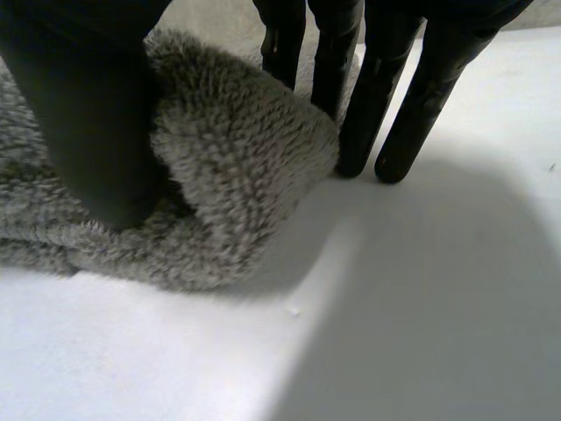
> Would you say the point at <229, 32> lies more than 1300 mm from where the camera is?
No
